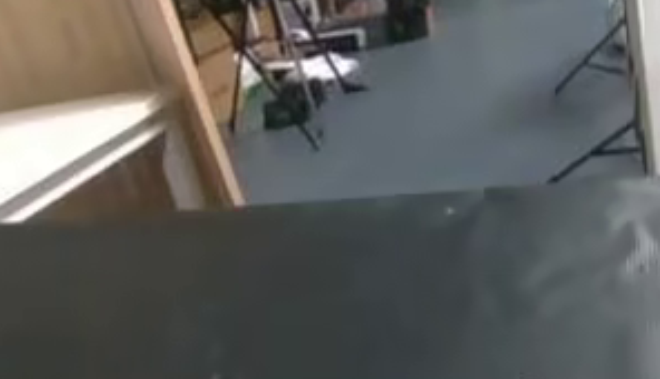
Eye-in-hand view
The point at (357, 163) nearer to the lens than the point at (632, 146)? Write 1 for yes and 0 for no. 0
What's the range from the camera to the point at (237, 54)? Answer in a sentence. The point at (237, 54) sits about 409cm away.
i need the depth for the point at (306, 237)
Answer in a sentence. The camera is 56cm from the point at (306, 237).
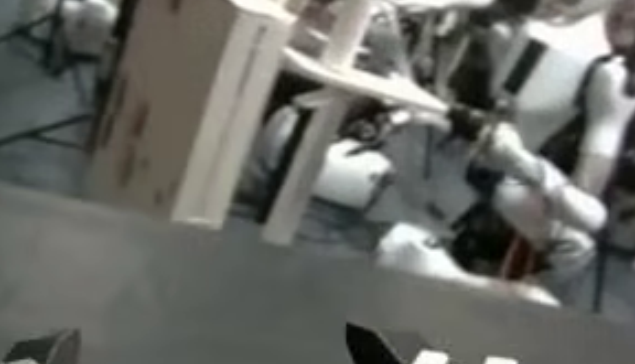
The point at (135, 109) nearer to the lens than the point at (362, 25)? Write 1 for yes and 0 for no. 0
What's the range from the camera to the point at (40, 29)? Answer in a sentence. The point at (40, 29) sits about 358cm away.
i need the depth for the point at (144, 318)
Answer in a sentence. The camera is 47cm from the point at (144, 318).
